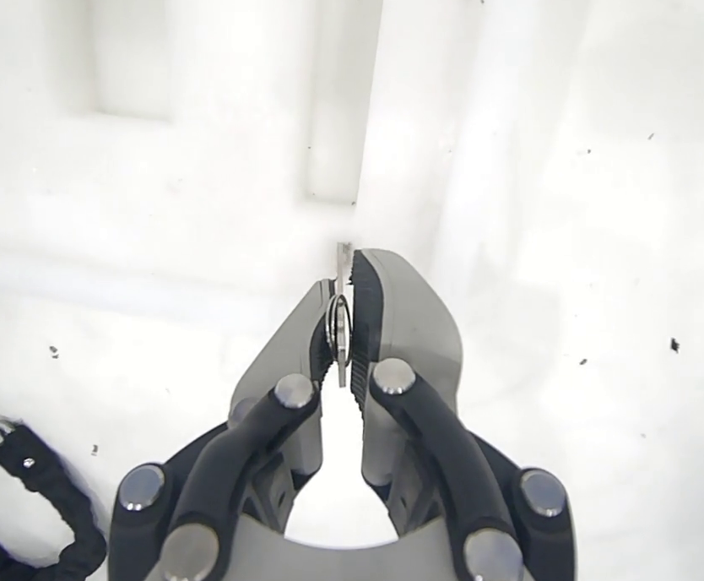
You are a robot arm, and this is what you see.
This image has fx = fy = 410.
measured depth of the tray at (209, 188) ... 16.0 centimetres
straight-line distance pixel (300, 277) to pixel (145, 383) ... 14.7 centimetres
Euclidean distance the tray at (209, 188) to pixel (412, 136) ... 8.2 centimetres
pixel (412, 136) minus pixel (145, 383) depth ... -10.9 centimetres
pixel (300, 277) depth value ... 17.0 centimetres
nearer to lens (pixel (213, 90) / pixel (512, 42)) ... pixel (512, 42)
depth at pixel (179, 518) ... 6.1 centimetres
